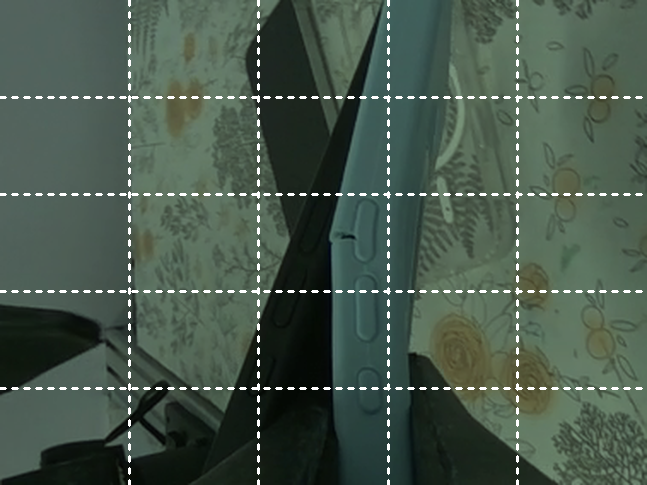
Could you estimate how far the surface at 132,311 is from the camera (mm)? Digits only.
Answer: 844
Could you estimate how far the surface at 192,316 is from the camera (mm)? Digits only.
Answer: 608
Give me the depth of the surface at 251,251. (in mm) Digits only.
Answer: 503
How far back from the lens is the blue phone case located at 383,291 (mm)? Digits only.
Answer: 120
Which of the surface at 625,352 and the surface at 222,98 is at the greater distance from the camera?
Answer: surface at 222,98
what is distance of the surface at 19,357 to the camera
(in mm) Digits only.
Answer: 199
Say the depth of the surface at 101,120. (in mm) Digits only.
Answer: 801
